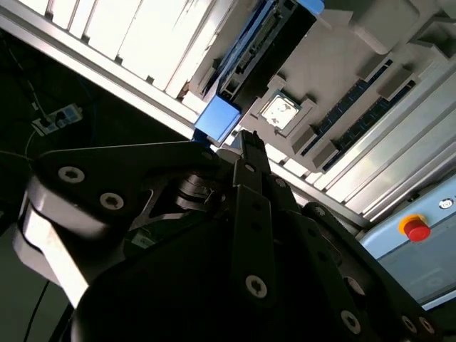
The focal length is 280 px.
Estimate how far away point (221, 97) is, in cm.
17.8
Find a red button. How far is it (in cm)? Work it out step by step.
Pixel: (415, 229)
Opposite edges: (408, 222), (424, 239)
Size in pixels = sqrt((424 - 408)^2 + (239 - 222)^2) = 23 px
Physical size ≈ 3.0 cm
Distance from the camera = focal length * physical size / size in pixels = 280 * 3.0 / 23 = 36.5 cm
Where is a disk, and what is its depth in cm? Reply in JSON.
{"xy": [215, 123], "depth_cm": 18.6}
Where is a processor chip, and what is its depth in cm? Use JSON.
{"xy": [279, 111], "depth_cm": 32.7}
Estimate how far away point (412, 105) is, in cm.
34.0
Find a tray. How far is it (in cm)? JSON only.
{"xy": [342, 71], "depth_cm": 31.4}
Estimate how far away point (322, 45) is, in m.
0.30
